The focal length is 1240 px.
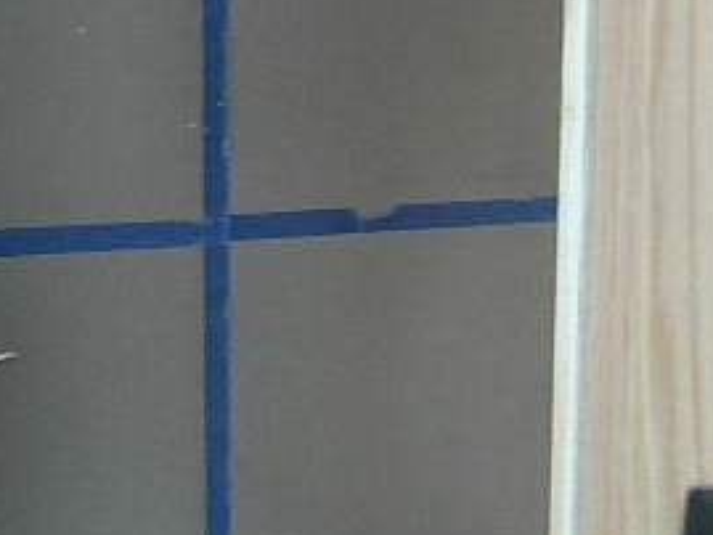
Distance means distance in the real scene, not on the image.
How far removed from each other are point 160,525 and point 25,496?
5.1 cm

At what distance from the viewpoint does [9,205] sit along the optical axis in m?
0.416

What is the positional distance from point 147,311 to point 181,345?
0.018m

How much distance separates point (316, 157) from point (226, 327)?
7.0cm

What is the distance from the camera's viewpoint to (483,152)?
475 mm

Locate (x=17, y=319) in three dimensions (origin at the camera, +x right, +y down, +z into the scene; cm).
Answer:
(-11.8, 1.8, 42.2)

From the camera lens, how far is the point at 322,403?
46.8 cm

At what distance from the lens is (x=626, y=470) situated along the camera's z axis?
0.461 metres

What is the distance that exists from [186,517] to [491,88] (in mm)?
196

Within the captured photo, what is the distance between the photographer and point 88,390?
0.435 metres

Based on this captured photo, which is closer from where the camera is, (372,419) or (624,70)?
(624,70)

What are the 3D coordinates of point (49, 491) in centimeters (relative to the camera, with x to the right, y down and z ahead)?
(-10.9, 8.0, 43.6)

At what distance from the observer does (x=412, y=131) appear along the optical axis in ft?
1.520

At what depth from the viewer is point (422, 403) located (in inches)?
19.00

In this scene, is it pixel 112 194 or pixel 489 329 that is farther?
pixel 489 329

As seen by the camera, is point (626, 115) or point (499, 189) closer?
point (626, 115)

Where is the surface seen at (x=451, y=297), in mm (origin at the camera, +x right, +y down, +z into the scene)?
(36, 11, 480)

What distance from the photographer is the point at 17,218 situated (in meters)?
0.417

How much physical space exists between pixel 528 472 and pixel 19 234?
8.75 inches

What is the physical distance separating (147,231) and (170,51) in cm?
6.4

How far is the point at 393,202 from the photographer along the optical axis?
46.5 cm
